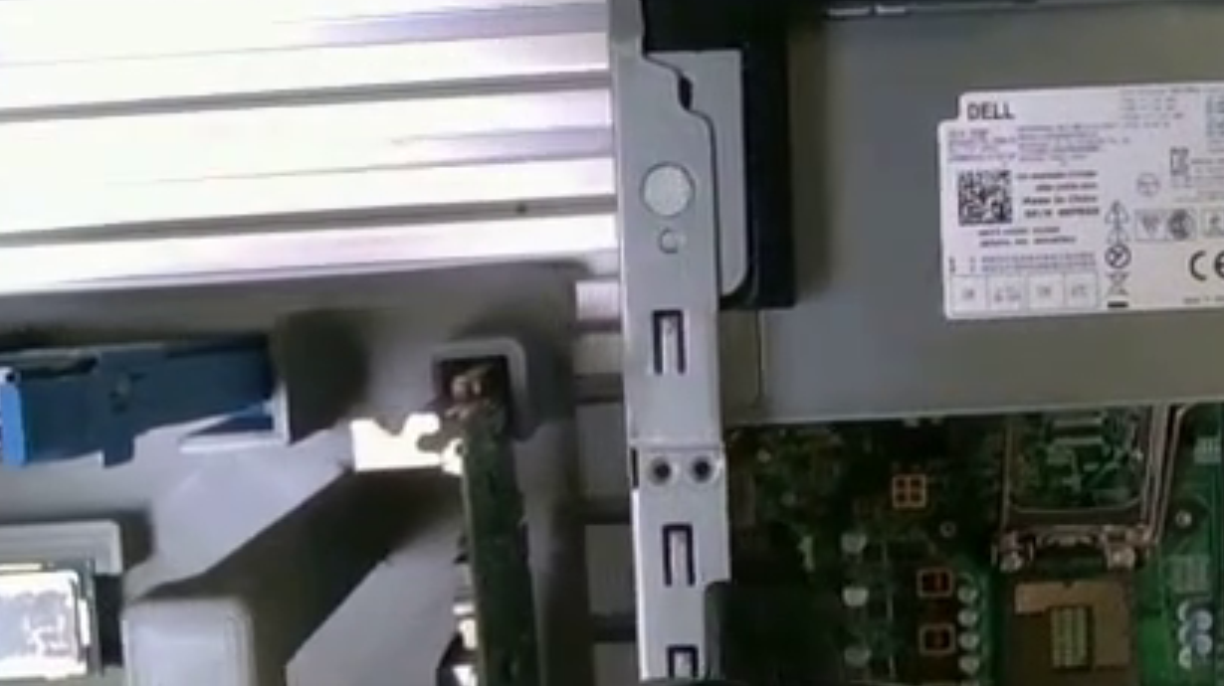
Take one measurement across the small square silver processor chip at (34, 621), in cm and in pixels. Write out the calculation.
Physical size ≈ 3.5 cm
Edge pixels: (32, 567), (37, 677)
Size in pixels = √((37 - 32)² + (677 - 567)²) = 110 px
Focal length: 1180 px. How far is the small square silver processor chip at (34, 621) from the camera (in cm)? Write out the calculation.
Depth = focal length · physical size / size in pixels = 1180 · 3.5 / 110 = 37.5 cm
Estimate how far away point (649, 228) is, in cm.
20.7
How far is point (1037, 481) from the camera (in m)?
0.37
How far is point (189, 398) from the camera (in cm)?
29.0
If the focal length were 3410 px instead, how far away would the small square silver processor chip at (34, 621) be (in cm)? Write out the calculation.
Depth = focal length · physical size / size in pixels = 3410 · 3.5 / 110 = 108.5 cm
